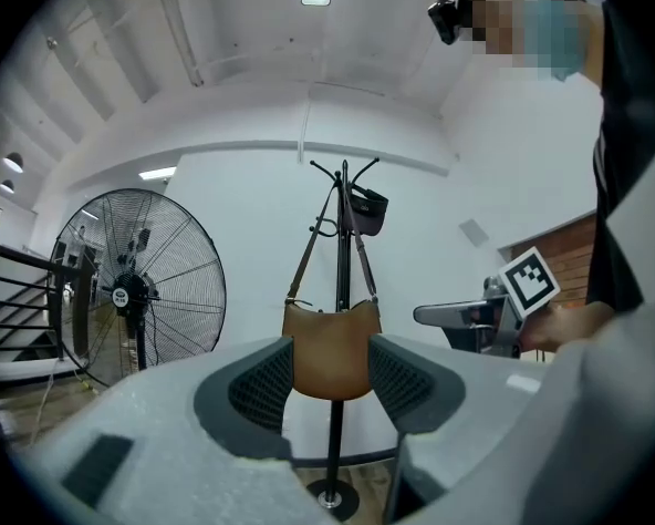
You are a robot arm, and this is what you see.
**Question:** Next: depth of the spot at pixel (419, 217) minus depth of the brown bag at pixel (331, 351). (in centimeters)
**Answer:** 67.9 centimeters

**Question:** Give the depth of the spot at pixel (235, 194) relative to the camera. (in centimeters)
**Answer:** 96.7 centimeters

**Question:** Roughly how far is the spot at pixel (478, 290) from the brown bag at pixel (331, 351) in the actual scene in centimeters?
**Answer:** 129.4 centimeters

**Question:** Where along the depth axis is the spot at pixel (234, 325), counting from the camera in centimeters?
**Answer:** 81.0 centimeters

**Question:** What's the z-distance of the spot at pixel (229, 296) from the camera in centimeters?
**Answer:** 84.1 centimeters

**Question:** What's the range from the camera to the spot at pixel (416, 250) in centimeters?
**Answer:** 100.7 centimeters

